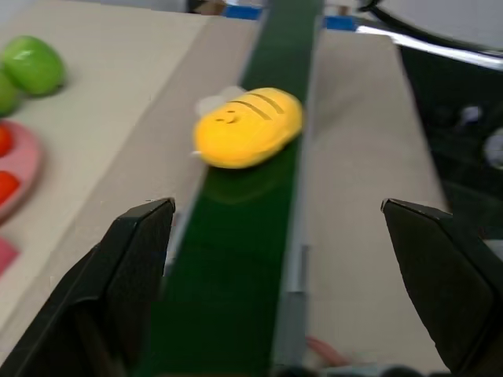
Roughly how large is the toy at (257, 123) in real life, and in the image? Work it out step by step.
Physical size ~ 9.5 cm
Opposite edges: (201, 157), (297, 100)
Apparent size = sqrt((297 - 201)**2 + (157 - 100)**2) = 112 px
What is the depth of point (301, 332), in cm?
17.6
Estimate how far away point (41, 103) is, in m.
0.43
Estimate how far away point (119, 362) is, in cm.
6.5
